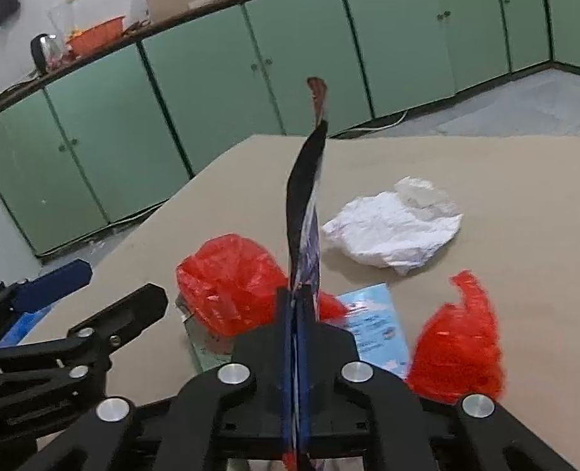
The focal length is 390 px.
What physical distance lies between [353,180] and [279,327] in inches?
13.61

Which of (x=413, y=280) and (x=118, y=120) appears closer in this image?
(x=413, y=280)

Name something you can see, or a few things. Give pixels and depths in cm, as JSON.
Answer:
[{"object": "light blue milk carton", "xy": [374, 323], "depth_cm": 22.7}, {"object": "flat snack wrapper", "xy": [306, 209], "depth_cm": 11.3}]

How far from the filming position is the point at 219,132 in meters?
1.594

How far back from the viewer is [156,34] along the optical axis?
1314mm

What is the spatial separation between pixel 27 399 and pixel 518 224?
1.128 feet

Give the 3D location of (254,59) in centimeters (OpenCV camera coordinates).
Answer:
(-14.8, -71.7, 147.3)

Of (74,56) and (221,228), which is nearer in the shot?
(221,228)

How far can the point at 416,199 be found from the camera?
30.8 cm

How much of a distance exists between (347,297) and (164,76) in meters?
1.449

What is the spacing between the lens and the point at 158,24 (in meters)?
1.307

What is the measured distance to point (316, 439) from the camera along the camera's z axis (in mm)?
68

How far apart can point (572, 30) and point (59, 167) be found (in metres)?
2.805

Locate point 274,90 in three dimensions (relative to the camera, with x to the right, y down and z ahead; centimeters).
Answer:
(-6.6, -60.9, 156.5)

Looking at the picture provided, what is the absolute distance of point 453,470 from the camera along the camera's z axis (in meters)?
0.060

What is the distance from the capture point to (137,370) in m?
0.287

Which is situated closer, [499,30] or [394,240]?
[394,240]

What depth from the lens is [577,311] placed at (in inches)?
8.01
